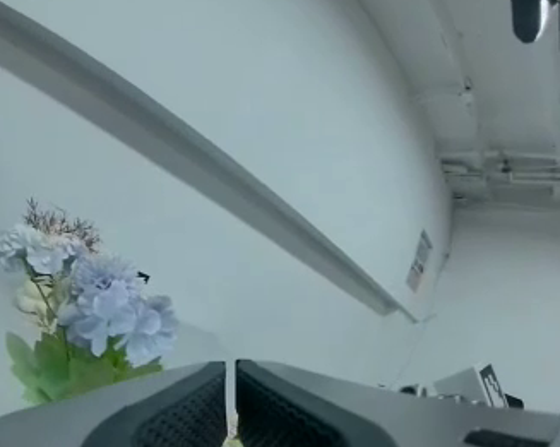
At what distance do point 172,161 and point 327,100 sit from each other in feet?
2.961

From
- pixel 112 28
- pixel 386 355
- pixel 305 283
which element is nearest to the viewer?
pixel 112 28

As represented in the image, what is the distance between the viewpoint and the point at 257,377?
86mm

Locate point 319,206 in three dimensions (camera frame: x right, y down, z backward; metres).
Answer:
(0.207, -0.091, -1.364)

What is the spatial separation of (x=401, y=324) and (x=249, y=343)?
1.928 metres

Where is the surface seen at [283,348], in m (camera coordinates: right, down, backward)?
(0.039, 0.784, -1.520)

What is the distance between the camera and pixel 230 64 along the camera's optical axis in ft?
3.173

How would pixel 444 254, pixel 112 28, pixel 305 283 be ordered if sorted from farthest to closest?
pixel 444 254
pixel 305 283
pixel 112 28

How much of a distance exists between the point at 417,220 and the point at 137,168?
2.264 meters

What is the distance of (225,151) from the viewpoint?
3.217ft

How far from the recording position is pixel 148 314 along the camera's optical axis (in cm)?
16.4

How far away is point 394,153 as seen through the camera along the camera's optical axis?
189.3cm

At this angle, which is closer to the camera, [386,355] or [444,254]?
[386,355]

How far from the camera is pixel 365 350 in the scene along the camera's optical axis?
7.342 feet

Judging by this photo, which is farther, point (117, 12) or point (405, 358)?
point (405, 358)

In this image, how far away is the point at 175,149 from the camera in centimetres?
99.2

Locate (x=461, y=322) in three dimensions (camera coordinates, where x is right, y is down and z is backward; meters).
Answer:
(1.946, 0.997, -2.402)

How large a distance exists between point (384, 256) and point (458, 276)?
4.993 ft

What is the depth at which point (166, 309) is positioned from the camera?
17.8 centimetres

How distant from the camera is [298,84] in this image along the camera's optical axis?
1.217 meters

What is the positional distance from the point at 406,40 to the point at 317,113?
1179mm

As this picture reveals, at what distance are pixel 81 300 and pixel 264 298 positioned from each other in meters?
1.290

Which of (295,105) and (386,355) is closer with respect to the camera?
(295,105)
